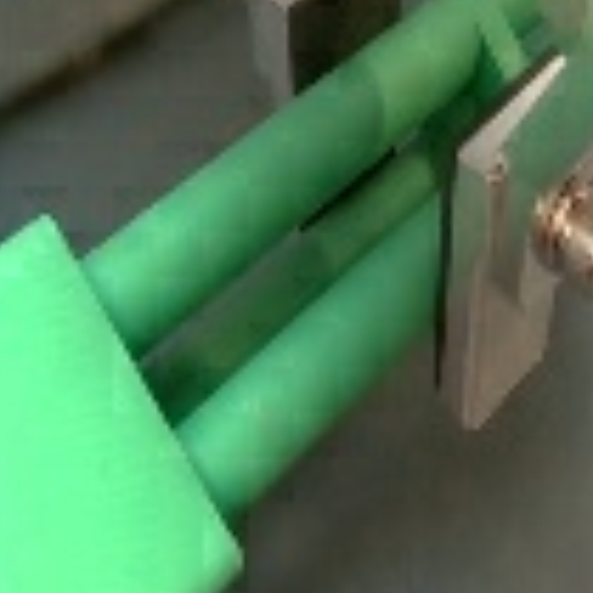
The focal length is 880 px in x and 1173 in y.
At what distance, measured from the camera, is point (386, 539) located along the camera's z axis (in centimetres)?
15.9

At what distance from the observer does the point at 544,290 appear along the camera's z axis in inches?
5.13

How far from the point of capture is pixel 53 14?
0.222 m

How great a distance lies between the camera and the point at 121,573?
0.102 m

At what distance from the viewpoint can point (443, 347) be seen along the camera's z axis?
134mm

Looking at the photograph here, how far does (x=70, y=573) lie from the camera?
101 mm

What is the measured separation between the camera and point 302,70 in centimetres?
14.0

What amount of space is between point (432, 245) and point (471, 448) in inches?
1.89

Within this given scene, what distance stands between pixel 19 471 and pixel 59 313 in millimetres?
15

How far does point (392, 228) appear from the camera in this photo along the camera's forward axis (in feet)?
0.443

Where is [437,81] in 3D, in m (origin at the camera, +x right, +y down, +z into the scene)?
(0.022, -0.025, 0.141)

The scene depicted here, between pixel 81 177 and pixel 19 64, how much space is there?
0.025m

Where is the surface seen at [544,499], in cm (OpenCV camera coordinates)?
(4.7, 2.9, 16.1)

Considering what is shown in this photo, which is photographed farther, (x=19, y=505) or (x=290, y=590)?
(x=290, y=590)

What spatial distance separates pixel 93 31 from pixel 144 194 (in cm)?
3.8

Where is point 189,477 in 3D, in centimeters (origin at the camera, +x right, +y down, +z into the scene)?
(-1.3, 1.7, 10.8)

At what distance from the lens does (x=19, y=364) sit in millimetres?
107

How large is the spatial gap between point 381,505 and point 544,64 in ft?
0.233
